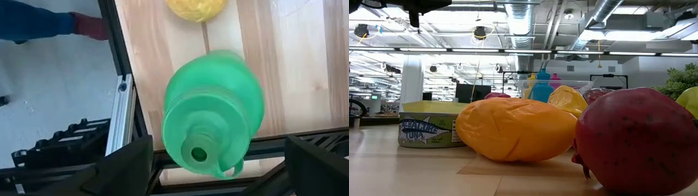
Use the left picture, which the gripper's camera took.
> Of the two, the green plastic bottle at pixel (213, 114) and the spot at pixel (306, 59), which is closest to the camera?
the green plastic bottle at pixel (213, 114)
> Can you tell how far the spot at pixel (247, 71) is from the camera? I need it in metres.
around 0.169 metres
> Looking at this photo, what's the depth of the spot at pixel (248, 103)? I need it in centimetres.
around 16.0 centimetres
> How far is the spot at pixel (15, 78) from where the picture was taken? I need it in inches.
around 53.4 inches
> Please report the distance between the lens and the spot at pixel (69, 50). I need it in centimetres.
around 123.6 centimetres
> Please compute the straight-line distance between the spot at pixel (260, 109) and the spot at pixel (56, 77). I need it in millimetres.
around 1309 millimetres
